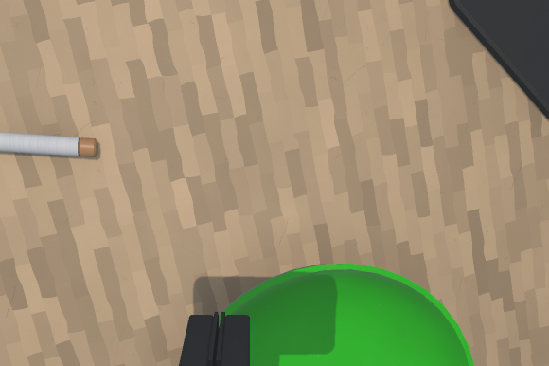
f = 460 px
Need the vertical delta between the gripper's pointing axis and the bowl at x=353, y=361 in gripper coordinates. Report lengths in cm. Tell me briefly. A correction of 11.9cm down.
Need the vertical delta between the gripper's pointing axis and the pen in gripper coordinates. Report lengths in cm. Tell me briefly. A correction of 2.0cm up.
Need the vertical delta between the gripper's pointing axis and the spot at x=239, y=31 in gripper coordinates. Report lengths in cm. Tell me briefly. A correction of 7.0cm up.
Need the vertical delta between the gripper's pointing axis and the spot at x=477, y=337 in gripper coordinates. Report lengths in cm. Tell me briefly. A correction of 11.6cm down.
